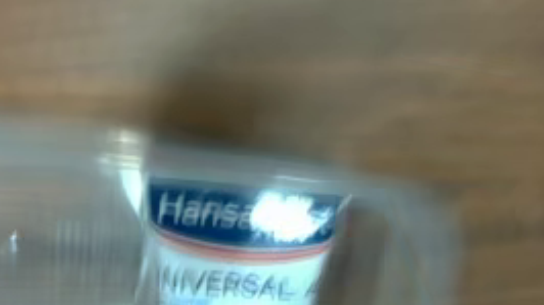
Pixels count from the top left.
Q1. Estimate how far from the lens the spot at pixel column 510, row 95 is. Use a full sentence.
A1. The spot at pixel column 510, row 95 appears at a camera distance of 28.8 centimeters.

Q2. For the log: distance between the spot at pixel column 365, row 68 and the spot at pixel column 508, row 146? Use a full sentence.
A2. Measured point to point, the spot at pixel column 365, row 68 and the spot at pixel column 508, row 146 are 7.2 centimeters apart.

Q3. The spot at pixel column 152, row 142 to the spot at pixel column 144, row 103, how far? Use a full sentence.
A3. Taking depth into account, the spot at pixel column 152, row 142 and the spot at pixel column 144, row 103 are 1.7 centimeters apart.

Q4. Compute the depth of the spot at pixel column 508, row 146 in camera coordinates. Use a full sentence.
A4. Seen from the camera, the spot at pixel column 508, row 146 lies at a depth of 29.1 centimeters.

